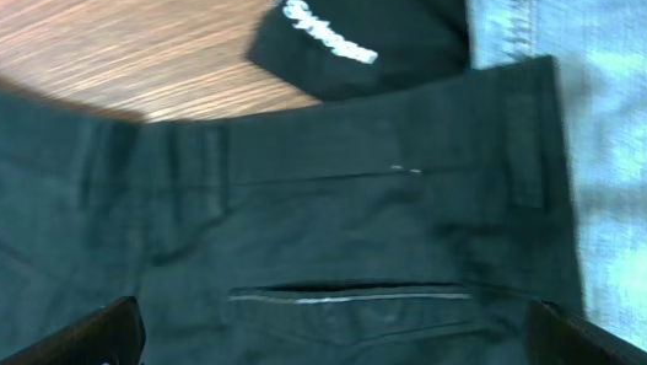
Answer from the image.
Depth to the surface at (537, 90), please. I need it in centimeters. That's 15.8 centimeters.
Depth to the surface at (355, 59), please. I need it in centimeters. That's 19.6 centimeters.
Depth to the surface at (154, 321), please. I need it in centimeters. That's 23.8 centimeters.
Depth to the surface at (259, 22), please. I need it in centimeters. That's 20.2 centimeters.
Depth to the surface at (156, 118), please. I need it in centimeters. That's 23.3 centimeters.
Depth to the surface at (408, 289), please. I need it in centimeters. That's 19.7 centimeters.
